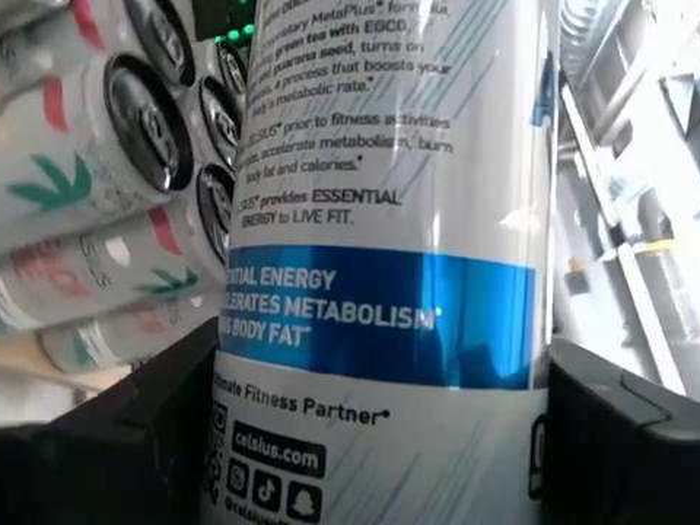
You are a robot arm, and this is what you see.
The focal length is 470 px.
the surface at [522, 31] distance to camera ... 2.9 in
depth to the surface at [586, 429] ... 2.7 in
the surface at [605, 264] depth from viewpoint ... 144.4 in
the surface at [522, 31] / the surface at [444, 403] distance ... 2.2 in
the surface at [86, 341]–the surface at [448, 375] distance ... 10.4 in
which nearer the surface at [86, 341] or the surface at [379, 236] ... the surface at [379, 236]
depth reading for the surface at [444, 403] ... 2.5 in
